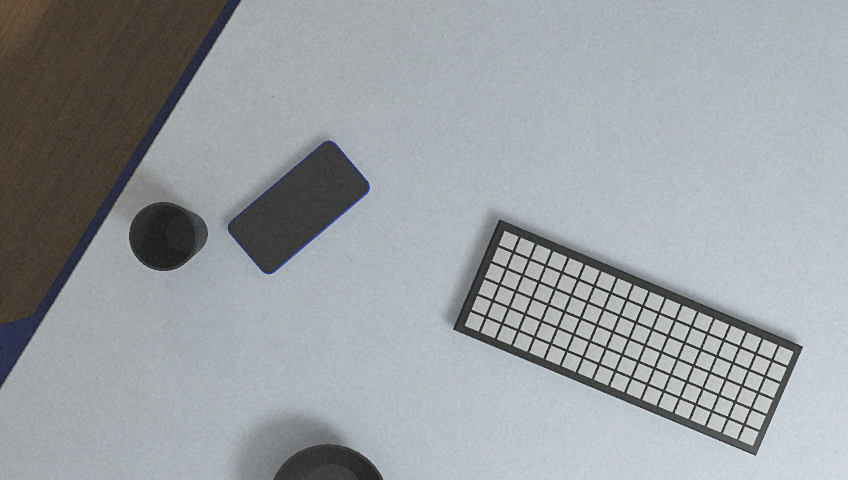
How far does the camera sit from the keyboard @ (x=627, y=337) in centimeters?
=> 115 cm.
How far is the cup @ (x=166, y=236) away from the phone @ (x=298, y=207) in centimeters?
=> 15 cm.
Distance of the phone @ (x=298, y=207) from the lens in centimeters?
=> 115 cm.
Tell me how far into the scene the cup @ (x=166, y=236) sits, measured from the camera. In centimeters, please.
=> 116 cm.
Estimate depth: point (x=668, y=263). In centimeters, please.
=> 116 cm.
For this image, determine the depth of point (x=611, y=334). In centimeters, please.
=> 115 cm.
